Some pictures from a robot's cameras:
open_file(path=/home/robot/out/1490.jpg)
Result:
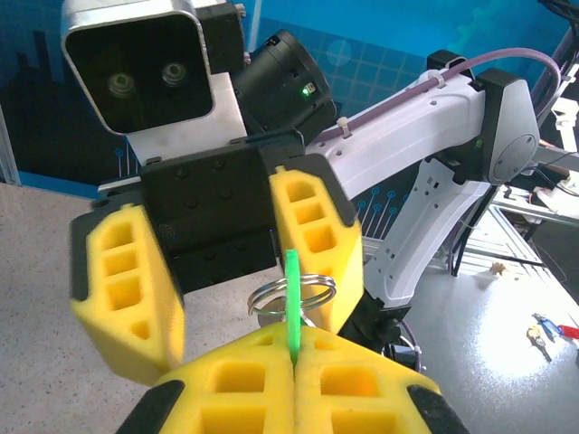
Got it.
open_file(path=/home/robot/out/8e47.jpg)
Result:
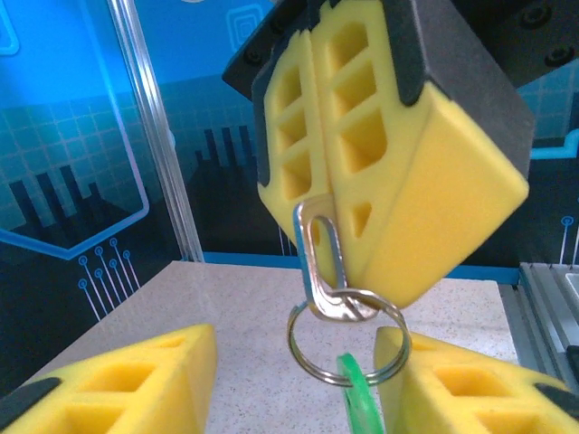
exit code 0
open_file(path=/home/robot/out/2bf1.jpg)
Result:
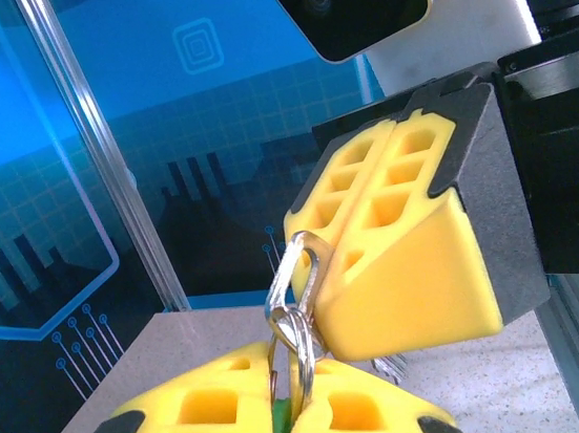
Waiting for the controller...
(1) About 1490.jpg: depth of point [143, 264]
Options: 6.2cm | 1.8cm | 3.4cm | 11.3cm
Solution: 11.3cm
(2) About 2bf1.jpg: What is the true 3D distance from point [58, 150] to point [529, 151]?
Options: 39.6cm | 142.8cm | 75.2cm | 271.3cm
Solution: 75.2cm
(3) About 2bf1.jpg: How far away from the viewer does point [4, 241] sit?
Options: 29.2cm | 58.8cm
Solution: 58.8cm
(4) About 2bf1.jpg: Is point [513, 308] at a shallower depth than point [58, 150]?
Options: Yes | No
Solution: Yes
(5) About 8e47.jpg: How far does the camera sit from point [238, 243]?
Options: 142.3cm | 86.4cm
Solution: 86.4cm
